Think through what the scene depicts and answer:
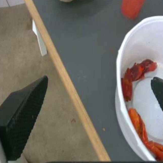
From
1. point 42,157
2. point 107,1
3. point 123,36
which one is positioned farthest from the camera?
point 42,157

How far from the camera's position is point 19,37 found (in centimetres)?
125.6

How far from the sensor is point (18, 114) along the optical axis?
77mm

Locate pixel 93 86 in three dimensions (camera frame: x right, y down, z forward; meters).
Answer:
(0.027, 0.009, 0.288)

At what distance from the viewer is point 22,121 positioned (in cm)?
8.0

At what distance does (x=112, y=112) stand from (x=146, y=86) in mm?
100

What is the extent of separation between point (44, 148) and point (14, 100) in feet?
3.231

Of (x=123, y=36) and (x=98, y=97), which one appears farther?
(x=123, y=36)

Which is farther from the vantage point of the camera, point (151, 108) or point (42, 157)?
point (42, 157)

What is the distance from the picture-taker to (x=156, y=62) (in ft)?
0.986

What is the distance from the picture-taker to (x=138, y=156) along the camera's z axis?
0.240 m

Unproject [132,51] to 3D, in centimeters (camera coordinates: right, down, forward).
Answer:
(11.1, -4.9, 26.3)

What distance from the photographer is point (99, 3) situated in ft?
1.249

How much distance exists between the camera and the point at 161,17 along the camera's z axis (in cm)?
24.3

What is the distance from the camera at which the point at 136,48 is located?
264 mm

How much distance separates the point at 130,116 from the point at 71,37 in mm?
207

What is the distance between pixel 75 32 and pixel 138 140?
25.5 centimetres

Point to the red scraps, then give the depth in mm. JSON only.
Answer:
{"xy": [140, 72], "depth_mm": 276}
